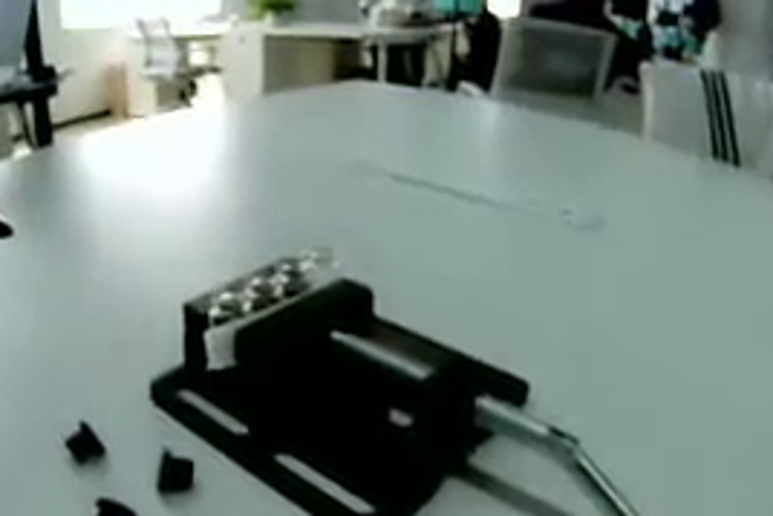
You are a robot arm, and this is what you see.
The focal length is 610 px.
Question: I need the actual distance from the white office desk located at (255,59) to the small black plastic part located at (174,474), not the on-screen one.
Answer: 411.4 centimeters

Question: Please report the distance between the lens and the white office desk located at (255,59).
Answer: 380.3 centimeters

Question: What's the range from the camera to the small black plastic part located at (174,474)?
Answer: 25.2 centimeters

